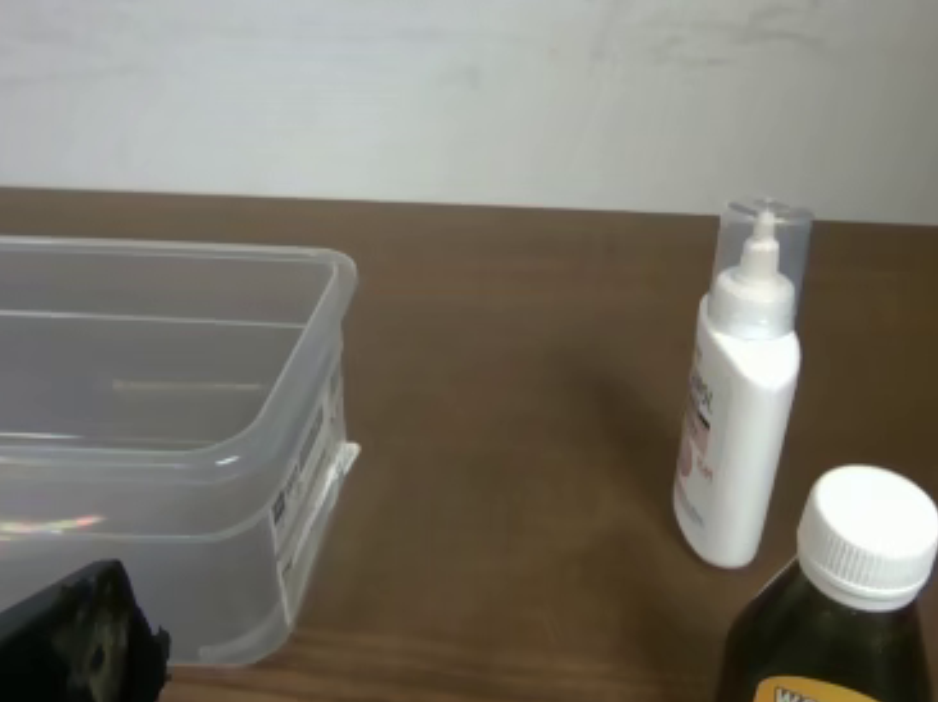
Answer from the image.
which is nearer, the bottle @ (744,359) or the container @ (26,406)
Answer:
The bottle
